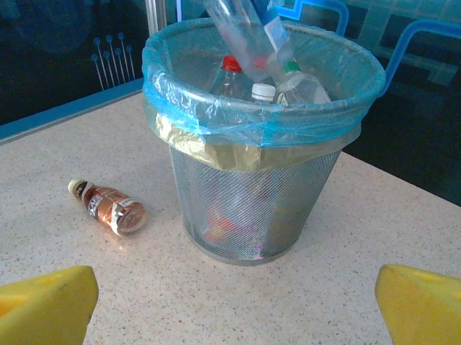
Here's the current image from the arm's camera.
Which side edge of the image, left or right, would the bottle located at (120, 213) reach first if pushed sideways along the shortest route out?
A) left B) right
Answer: A
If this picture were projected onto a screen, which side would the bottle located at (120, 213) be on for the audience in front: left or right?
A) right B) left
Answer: B
